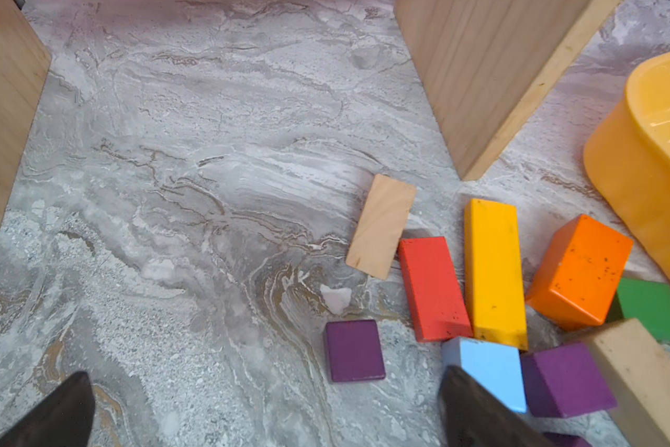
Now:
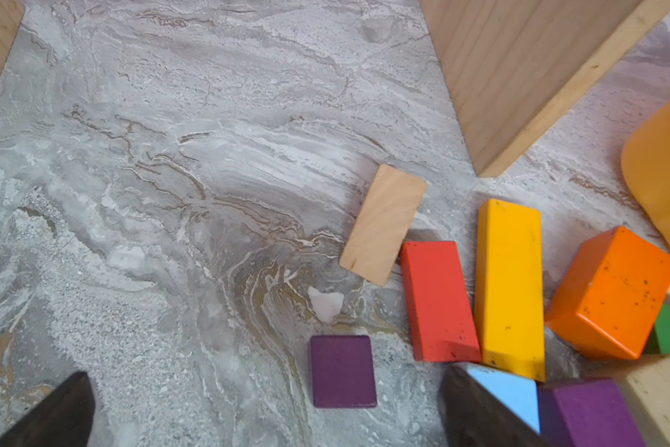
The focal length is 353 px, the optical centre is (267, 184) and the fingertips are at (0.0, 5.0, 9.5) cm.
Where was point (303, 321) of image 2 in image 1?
[317, 315]
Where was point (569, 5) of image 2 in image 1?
[518, 36]
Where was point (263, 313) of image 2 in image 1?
[282, 310]
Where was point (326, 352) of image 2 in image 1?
[339, 335]
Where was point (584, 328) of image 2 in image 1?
[557, 302]
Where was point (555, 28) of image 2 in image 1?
[509, 54]
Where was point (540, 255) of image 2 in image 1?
[518, 244]
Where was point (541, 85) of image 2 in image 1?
[503, 100]
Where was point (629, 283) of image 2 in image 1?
[592, 261]
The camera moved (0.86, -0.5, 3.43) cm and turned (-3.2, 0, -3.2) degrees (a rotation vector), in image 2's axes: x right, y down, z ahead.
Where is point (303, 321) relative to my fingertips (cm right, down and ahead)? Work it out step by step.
Same point in image 1: (317, 315)
Lens distortion: small, but non-square pixels can throw off triangulation
Estimated depth ≈ 20.7 cm
Right of the camera ≈ 2.1 cm
Down from the camera ≈ 7.6 cm
From the fingertips = (right, down, depth) - fingertips = (2.1, 7.6, 20.7) - (0.0, 5.0, 9.5) = (2.1, 2.6, 11.2) cm
Between the fingers? no
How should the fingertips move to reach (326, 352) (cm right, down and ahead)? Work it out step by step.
Same point in image 1: (339, 335)
Lens distortion: small
Corrected for the turn = (339, 335) rotated by (3.2, 0, 3.2) degrees = (330, 316)
Shift in y = 316 - 352 = -36 px
Pixels from centre = 316 - 184 = 132 px
Depth = (focal length × move down - pixels from centre × move ahead) / shift = (353 × (-0.5) - 132 × 3.43) / (-36) = (-176.5 - 452.76) / (-36) = -629.26 / (-36) = 17.5 cm
Right of the camera ≈ 2.9 cm
Down from the camera ≈ 7.8 cm
From the fingertips = (right, down, depth) - fingertips = (2.9, 7.8, 17.5) - (0.0, 5.0, 9.5) = (2.9, 2.8, 8.0) cm
Between the fingers? no
